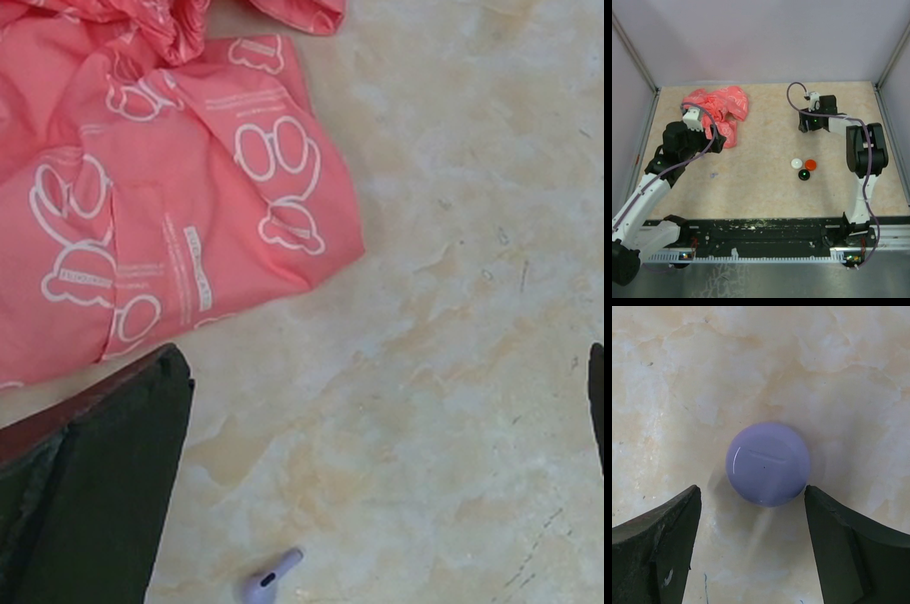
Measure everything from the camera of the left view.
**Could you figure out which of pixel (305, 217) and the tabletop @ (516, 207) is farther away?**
the tabletop @ (516, 207)

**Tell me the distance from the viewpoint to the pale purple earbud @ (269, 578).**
around 316 millimetres

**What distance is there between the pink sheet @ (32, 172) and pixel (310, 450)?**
around 178 millimetres

